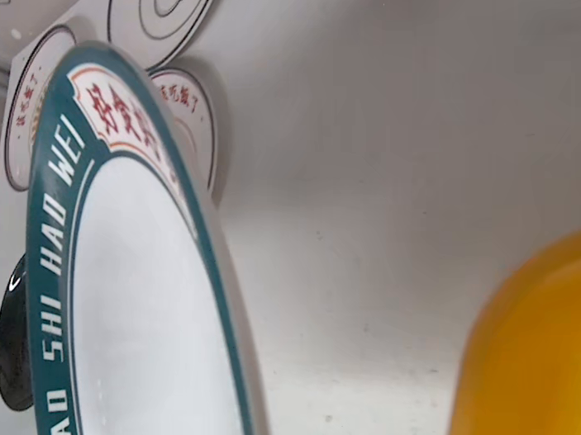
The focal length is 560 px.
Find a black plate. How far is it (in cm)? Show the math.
Pixel: (11, 346)
Endpoints: (8, 281), (15, 410)
Span in the image = sqrt((15 - 8)**2 + (410 - 281)**2) = 129 px
True span ~ 12.9 cm
Distance = focal length * true span / span in the image = 560 * 12.9 / 129 = 56.0 cm
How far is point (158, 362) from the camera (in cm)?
15.1
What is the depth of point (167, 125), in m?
0.101
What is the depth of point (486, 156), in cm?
26.1
